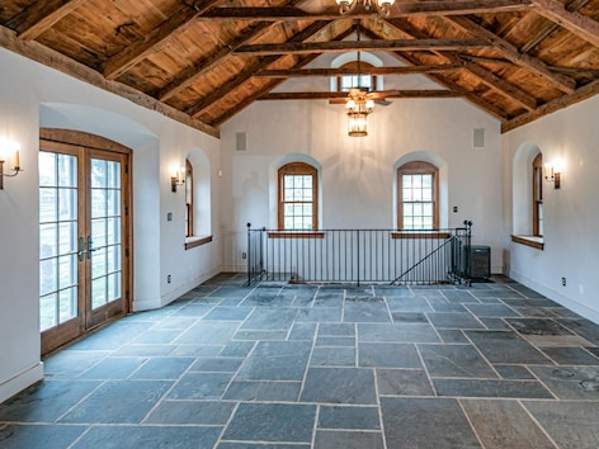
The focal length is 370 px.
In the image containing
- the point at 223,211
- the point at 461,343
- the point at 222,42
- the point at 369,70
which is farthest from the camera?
the point at 223,211

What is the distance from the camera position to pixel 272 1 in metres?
4.69

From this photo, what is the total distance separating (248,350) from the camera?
394cm

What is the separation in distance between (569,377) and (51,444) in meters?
3.96

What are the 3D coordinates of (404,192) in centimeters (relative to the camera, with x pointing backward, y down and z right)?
(-773, -70, 228)

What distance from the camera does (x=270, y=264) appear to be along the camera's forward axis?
311 inches

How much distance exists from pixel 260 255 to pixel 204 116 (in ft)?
9.41

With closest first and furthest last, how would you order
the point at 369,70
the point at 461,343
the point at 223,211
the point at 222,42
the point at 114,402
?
the point at 114,402 < the point at 461,343 < the point at 222,42 < the point at 369,70 < the point at 223,211

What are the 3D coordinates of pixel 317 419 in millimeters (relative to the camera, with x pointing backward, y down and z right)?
(-2676, 1386, 145)

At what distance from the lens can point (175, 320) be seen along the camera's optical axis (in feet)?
16.4

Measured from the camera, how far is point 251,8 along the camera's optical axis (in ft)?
13.2

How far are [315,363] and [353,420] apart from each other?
0.97 meters

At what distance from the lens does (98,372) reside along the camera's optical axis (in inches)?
142

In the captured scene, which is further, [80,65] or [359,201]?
[359,201]

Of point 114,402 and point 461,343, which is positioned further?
point 461,343

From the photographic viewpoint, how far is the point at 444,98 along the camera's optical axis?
7.02m

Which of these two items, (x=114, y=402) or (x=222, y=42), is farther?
(x=222, y=42)

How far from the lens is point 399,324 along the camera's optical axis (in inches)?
179

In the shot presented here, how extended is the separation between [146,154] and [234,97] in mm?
2334

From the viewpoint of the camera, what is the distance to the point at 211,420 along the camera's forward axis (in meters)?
2.75

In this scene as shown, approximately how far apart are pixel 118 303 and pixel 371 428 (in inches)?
158

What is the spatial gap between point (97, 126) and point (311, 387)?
383cm

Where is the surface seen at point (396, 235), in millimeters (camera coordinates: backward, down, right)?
(-7413, 216, 2017)
